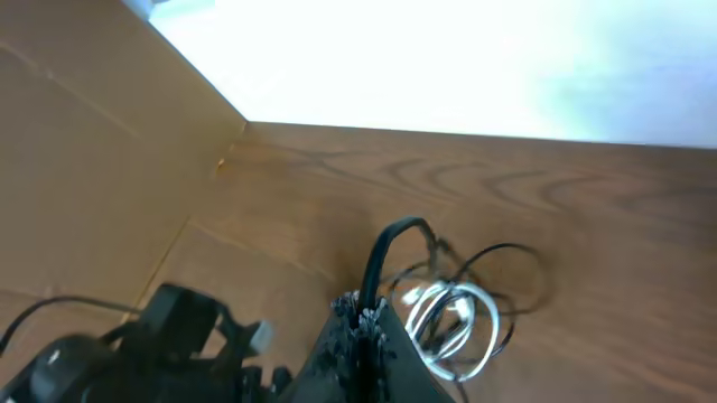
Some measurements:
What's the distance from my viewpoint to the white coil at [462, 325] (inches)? 21.9 inches
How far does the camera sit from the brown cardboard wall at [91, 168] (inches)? 30.6 inches
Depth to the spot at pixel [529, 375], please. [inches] 19.2 inches
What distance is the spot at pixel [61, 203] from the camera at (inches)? 29.4 inches
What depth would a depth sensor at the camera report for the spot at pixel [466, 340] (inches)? 21.4 inches
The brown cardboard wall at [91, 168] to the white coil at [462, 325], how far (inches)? 31.9 inches
